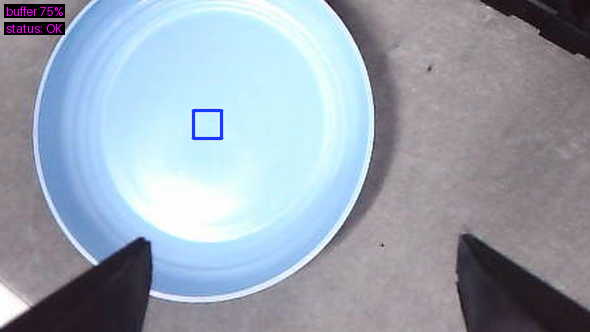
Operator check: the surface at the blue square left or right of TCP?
Left
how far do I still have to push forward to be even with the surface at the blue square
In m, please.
0.231m
